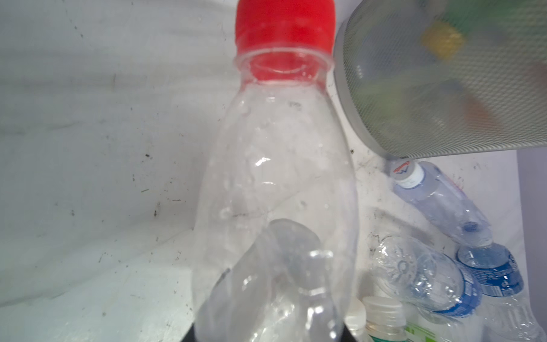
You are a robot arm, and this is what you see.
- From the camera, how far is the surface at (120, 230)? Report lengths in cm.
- Estimated at 14.3 cm.
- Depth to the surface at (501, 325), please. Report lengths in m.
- 0.327 m from the camera.
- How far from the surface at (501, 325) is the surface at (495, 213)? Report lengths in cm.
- About 22.2 cm, straight-line.
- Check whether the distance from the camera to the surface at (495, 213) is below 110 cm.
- yes
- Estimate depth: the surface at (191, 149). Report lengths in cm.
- 17.0 cm, roughly.
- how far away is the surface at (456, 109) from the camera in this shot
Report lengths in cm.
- Around 17.6 cm.
